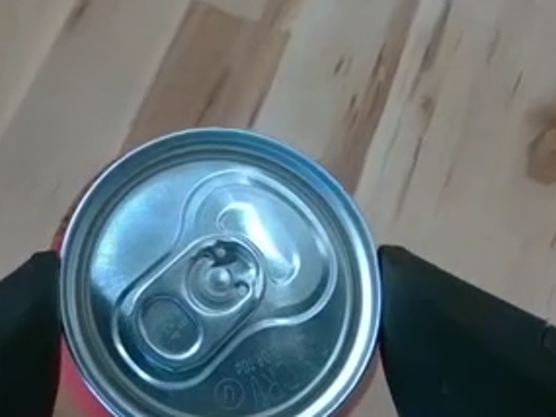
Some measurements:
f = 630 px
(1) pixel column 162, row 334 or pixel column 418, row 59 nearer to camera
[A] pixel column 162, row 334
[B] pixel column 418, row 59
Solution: A
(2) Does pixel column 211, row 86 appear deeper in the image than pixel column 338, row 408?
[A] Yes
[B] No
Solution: A
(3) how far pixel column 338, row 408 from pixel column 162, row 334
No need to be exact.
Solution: 3 centimeters.
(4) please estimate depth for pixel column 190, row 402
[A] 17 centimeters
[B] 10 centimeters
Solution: B
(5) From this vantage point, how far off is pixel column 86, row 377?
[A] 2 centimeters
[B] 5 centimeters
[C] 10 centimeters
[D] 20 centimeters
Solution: C
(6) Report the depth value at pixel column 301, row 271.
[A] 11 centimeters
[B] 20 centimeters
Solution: A
